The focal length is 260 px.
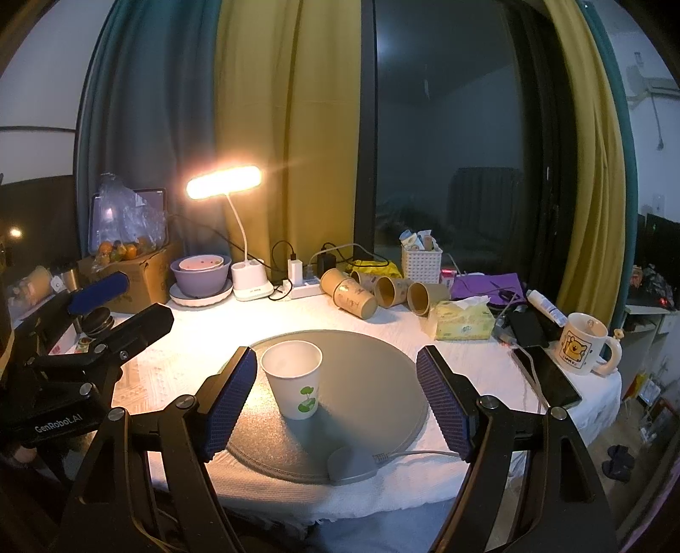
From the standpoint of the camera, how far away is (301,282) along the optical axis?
667 mm

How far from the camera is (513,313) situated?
469 mm

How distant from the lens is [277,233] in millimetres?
680

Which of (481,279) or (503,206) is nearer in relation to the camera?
(481,279)

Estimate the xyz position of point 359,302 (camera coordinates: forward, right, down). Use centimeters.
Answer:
(53.3, 4.7, 4.9)

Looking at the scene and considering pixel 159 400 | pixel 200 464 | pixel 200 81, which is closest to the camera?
pixel 200 464

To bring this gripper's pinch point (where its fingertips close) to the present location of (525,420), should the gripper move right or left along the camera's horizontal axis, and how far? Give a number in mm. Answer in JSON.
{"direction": "right", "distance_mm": 62}

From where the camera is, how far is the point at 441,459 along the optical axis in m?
0.227

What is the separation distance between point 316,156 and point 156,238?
1.520ft

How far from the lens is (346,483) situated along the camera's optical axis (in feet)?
0.673

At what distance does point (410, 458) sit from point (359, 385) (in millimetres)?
139

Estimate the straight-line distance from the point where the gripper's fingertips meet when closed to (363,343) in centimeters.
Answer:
34.6

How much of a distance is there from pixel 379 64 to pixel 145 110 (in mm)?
724

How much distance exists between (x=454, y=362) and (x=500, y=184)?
0.888m

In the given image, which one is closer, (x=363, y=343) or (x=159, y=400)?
(x=159, y=400)

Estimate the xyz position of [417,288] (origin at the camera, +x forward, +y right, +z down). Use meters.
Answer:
(0.568, 0.182, 0.021)

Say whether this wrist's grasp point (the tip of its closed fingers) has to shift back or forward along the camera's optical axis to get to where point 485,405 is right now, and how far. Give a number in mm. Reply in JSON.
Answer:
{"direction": "back", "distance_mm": 61}

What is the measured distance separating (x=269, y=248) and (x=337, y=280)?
207mm

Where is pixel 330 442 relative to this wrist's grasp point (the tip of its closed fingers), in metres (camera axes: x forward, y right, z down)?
(0.128, -0.008, 0.150)

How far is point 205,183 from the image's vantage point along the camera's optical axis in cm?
45.0

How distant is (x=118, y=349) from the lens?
90 mm

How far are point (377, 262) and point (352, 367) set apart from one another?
0.372 m

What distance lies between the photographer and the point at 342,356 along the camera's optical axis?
1.391 feet

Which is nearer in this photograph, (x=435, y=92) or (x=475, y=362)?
(x=475, y=362)

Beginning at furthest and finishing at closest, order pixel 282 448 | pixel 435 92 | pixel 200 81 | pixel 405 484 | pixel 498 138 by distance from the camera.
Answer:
pixel 498 138 → pixel 435 92 → pixel 200 81 → pixel 282 448 → pixel 405 484

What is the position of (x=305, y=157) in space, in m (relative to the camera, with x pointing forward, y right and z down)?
(0.595, -0.076, -0.300)

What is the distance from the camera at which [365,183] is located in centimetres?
70.3
